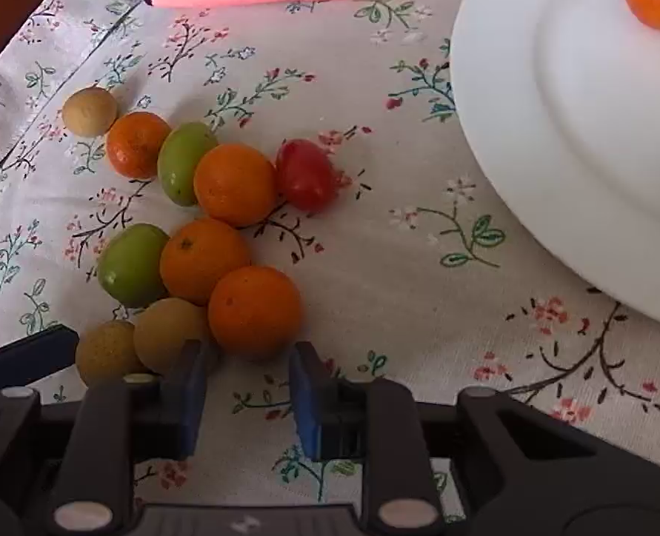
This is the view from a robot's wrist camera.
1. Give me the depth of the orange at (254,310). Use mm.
165
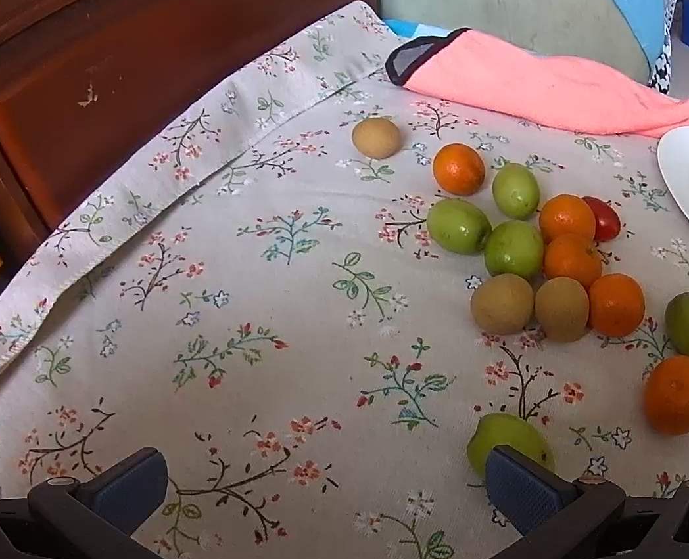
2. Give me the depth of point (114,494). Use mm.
97
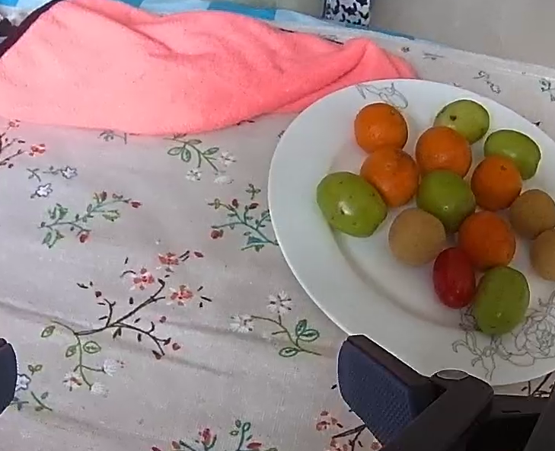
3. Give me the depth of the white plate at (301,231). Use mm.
278
